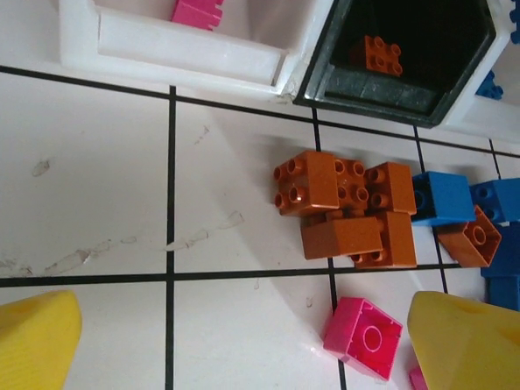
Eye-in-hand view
Suppose the magenta-pink lego seen at (363, 335) and the blue lego seen at (497, 197) swapped spots. In the image, which side of the blue lego seen at (497, 197) would the magenta-pink lego seen at (363, 335) then be on: right or left?
Answer:
Right
If the camera pans right, will the magenta-pink lego seen at (363, 335) drift toward the middle of the frame?
Answer:
Yes
